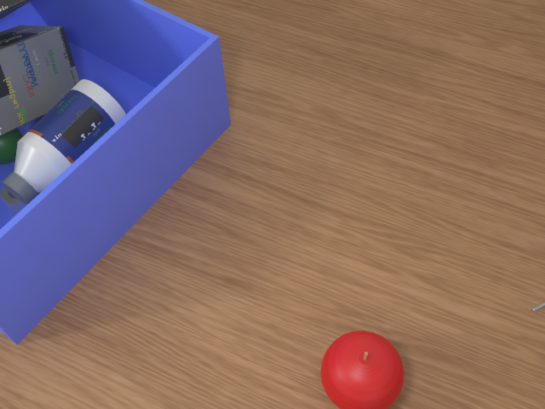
Input: How far from the camera would you say the bottle at pixel <61, 138> is in cm? Answer in a sentence.
Output: Seen from the camera, the bottle at pixel <61, 138> lies at a depth of 59 cm.
Input: How far from the camera would you say pixel <104, 246> is in cm? Answer in a sentence.
Output: Seen from the camera, pixel <104, 246> lies at a depth of 60 cm.
Input: How far from the camera would you say pixel <189, 197> is in cm? Answer in a sentence.
Output: Seen from the camera, pixel <189, 197> lies at a depth of 64 cm.
Input: How far from the camera would you say pixel <158, 156> is in cm? Answer in a sentence.
Output: Seen from the camera, pixel <158, 156> lies at a depth of 60 cm.
Input: How far from the camera would you say pixel <0, 279> is in cm? Answer in a sentence.
Output: Seen from the camera, pixel <0, 279> lies at a depth of 50 cm.
Input: How far from the camera would you say pixel <11, 94> is in cm? Answer in a sentence.
Output: Seen from the camera, pixel <11, 94> lies at a depth of 61 cm.
Input: What distance is there between the bottle at pixel <61, 138> and pixel <158, 156> in cm? Tell me briefly.
Output: Straight-line distance, the bottle at pixel <61, 138> to pixel <158, 156>: 9 cm.
Input: Find the depth of pixel <128, 88>. Use cm. Answer in a sentence.
Output: Looking through the camera, pixel <128, 88> is about 72 cm away.
